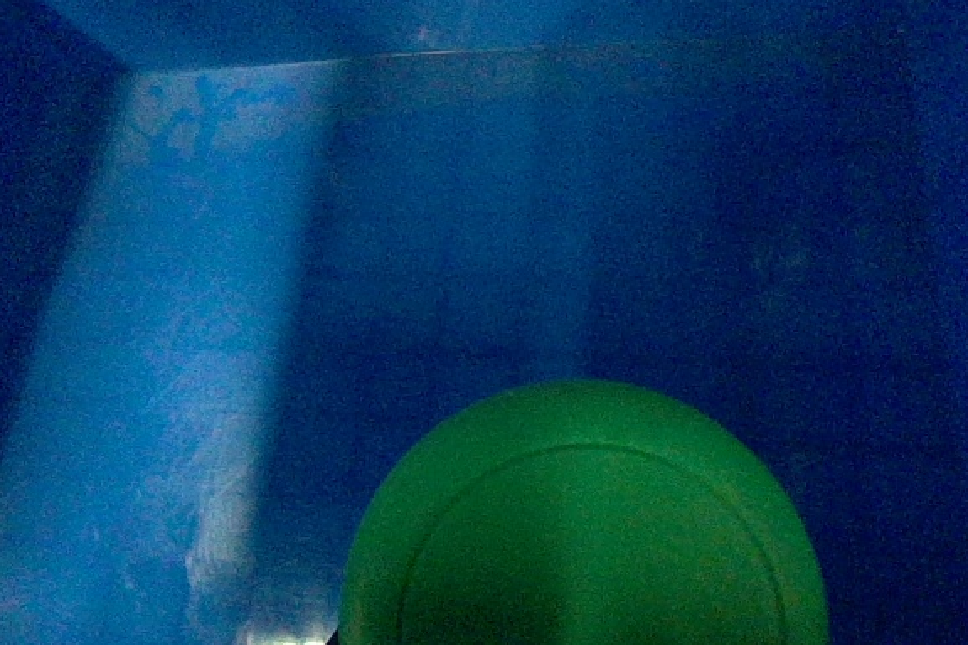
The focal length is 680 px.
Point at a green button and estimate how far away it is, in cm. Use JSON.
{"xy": [585, 591], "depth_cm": 6.4}
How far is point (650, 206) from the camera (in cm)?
26.7
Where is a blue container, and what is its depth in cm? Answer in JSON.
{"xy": [172, 388], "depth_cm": 28.9}
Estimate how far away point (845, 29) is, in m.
0.266
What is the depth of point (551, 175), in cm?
28.0
